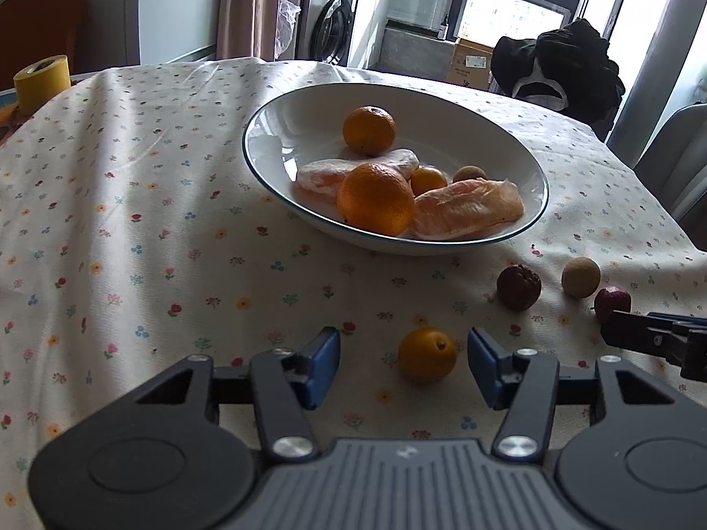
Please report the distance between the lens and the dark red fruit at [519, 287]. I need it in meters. 0.200 m
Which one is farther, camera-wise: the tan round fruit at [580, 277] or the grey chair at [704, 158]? the grey chair
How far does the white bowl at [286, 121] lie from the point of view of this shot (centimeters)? 26.0 cm
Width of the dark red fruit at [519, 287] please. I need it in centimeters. 2.5 cm
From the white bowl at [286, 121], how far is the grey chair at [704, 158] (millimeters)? 1107 mm
